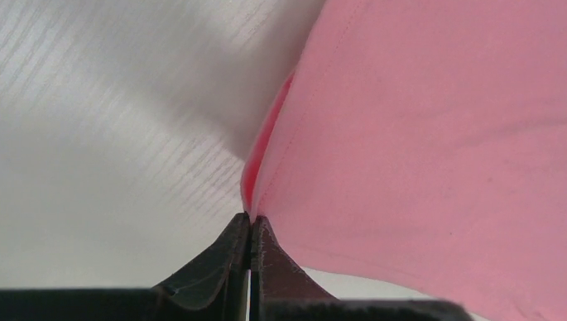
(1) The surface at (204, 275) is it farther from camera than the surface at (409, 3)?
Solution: no
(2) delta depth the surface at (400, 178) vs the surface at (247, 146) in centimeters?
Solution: 2.9
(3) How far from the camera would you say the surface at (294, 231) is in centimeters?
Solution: 22.1
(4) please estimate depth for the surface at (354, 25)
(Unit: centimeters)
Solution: 17.1
